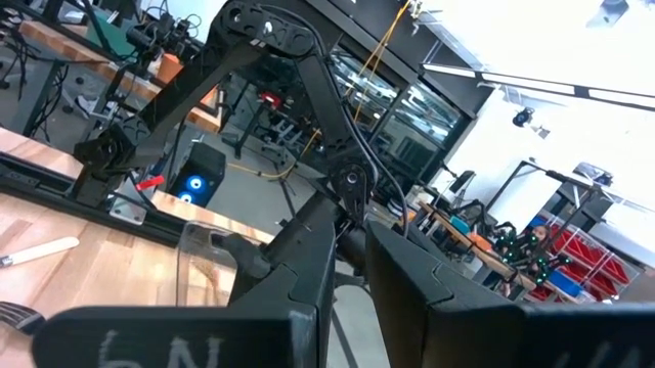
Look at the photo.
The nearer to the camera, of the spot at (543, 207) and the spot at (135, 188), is the spot at (135, 188).
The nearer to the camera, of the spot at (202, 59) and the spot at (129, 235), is the spot at (202, 59).
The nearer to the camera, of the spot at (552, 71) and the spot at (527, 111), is the spot at (552, 71).
